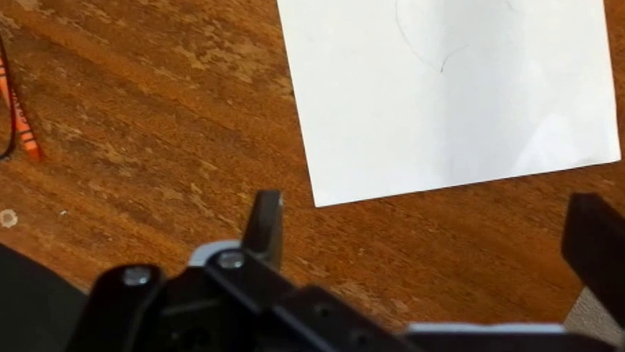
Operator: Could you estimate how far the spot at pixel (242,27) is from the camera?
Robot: about 37.7 cm
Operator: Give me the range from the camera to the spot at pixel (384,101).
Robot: about 37.5 cm
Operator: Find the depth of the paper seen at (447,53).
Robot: about 36.4 cm
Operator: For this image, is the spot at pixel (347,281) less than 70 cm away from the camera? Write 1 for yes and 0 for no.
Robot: 1
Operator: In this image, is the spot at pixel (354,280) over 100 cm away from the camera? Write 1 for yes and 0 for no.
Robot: 0
